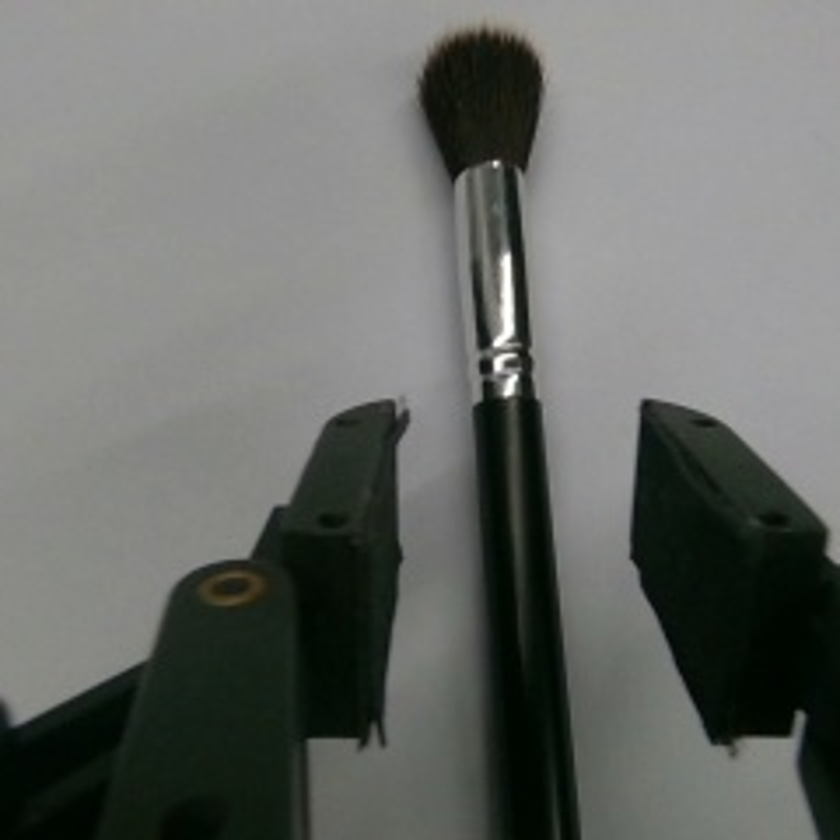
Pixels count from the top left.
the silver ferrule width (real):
1.1 cm
